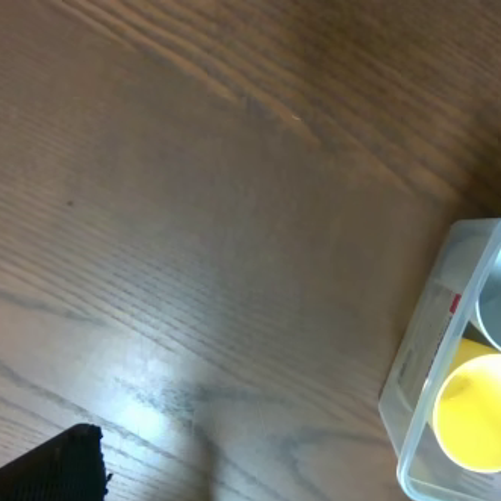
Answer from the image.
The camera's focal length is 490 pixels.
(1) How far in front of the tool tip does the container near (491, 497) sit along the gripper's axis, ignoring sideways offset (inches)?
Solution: 6.4in
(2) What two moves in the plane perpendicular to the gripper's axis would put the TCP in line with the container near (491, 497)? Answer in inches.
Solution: 4.9in to the right, then 8.4in down
